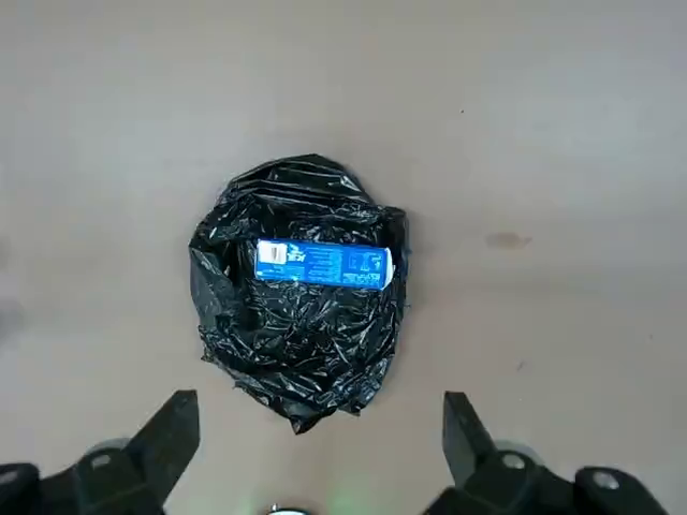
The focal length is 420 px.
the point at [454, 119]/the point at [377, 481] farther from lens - the point at [377, 481]
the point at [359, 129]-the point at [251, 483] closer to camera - the point at [359, 129]
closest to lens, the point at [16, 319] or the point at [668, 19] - the point at [668, 19]
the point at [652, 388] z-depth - 25.7 inches
